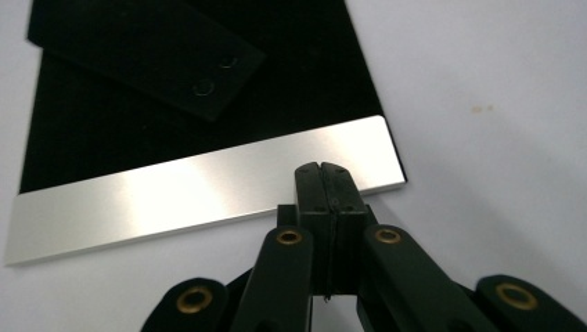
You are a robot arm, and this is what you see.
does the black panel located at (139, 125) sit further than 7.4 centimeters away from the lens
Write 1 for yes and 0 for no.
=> 1
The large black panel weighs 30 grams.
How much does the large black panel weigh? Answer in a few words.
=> 30 grams
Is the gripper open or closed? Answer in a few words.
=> It is closed
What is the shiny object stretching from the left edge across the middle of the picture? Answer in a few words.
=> A silver band
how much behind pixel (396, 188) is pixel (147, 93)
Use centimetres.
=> 2.4 centimeters farther.
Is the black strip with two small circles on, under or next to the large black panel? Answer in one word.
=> On
